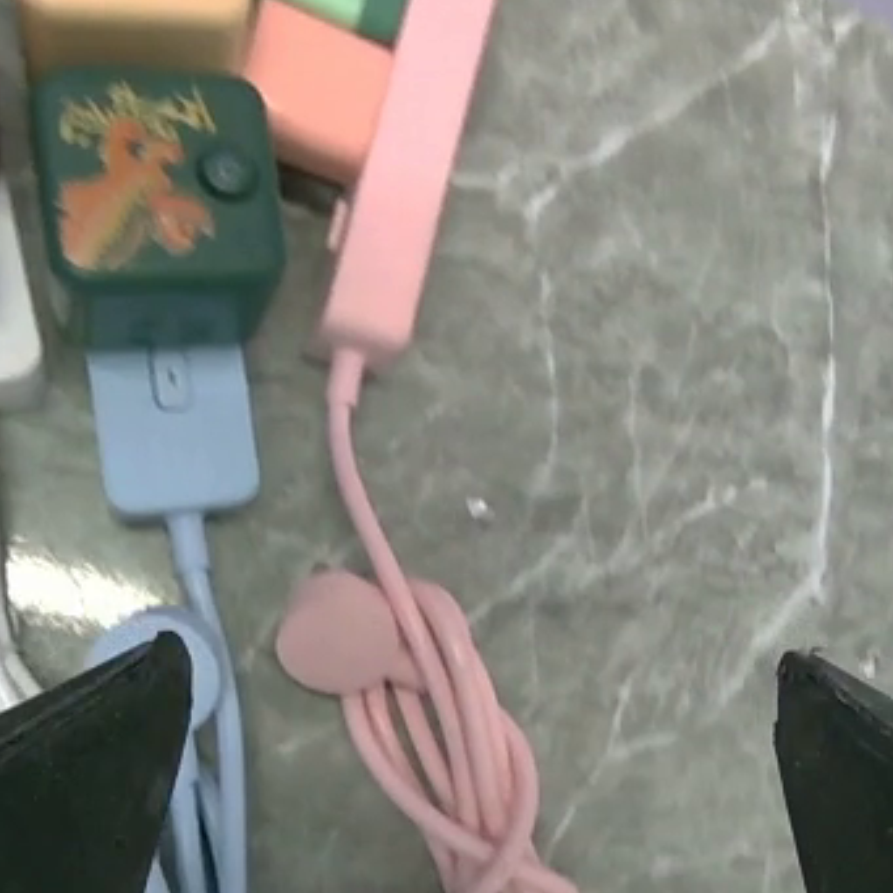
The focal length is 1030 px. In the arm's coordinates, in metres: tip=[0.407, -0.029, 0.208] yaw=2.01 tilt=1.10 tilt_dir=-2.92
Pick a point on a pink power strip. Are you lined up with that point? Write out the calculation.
Pink power strip: at (386, 226)
Where the gripper would land, going straight down: (265, 701)
Error right in the image ≈ 0.021 m
Error up in the image ≈ 0.143 m
Image right, in the arm's axes = (cos(yaw), sin(yaw)) = (cos(2.01), sin(2.01)) = (-0.425, 0.905)
Image up, in the arm's axes = (-sin(yaw), cos(yaw)) = (-0.905, -0.425)
Move = error right · image right + error up · image up = 0.021 · (-0.425, 0.905) + 0.143 · (-0.905, -0.425) = (-0.138, -0.042) m
New position = tip + move = (0.407, -0.029) + (-0.138, -0.042) = (0.269, -0.071) m
Length of the move = √((-0.138)² + (-0.042)²) = 0.144 m
Lined up (within 0.02 m)? 0.144 ≥ 0.02, so no
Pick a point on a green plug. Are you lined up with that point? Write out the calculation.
Green plug: at (153, 161)
Where the gripper would land, going straight down: (265, 701)
Error right in the image ≈ -0.048 m
Error up in the image ≈ 0.126 m
Image right, in the arm's axes = (cos(yaw), sin(yaw)) = (cos(2.01), sin(2.01)) = (-0.425, 0.905)
Image up, in the arm's axes = (-sin(yaw), cos(yaw)) = (-0.905, -0.425)
Move = error right · image right + error up · image up = -0.048 · (-0.425, 0.905) + 0.126 · (-0.905, -0.425) = (-0.094, -0.097) m
New position = tip + move = (0.407, -0.029) + (-0.094, -0.097) = (0.313, -0.126) m
Length of the move = √((-0.094)² + (-0.097)²) = 0.135 m
Lined up (within 0.02 m)? 0.135 ≥ 0.02, so no
